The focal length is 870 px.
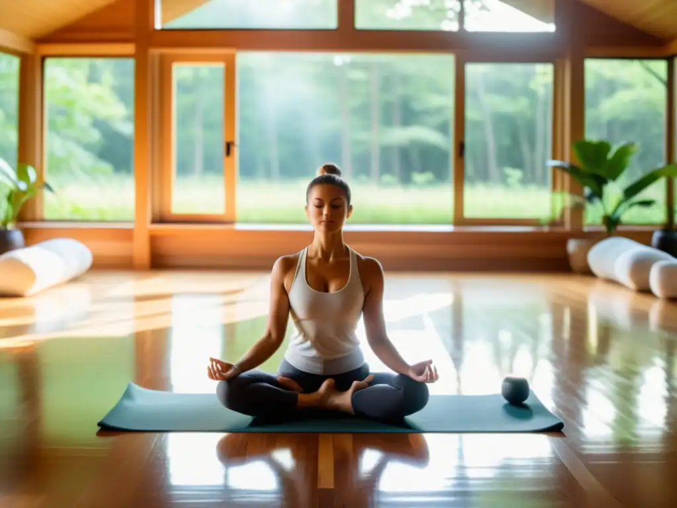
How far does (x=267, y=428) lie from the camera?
258 cm

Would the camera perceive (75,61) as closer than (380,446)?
No

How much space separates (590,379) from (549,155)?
4760 millimetres

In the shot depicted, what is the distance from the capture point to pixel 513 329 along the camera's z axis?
450cm

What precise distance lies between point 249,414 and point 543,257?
5.34 metres

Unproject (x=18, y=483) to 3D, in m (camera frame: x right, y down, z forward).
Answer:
(-0.78, 0.56, 2.12)

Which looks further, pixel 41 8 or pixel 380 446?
pixel 41 8

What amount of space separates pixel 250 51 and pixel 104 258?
2217 mm

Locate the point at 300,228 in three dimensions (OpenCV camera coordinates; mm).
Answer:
(-332, -222, 7562)

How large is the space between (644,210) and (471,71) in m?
2.00

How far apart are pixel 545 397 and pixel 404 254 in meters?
4.52

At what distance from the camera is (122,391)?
3102 mm

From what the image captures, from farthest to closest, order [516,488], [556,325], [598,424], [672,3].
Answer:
1. [672,3]
2. [556,325]
3. [598,424]
4. [516,488]

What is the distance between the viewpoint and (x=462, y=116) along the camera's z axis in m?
7.69

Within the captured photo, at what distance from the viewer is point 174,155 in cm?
774

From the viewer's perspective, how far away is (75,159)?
25.8 feet

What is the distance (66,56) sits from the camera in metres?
7.77

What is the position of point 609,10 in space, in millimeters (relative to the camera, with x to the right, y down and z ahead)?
(2342, -2101, 7496)

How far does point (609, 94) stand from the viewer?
775 cm

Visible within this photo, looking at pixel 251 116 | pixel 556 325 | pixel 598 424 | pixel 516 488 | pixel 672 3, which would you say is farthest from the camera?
pixel 251 116

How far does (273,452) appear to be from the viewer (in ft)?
7.76

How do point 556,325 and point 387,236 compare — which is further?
point 387,236

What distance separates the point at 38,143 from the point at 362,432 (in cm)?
610
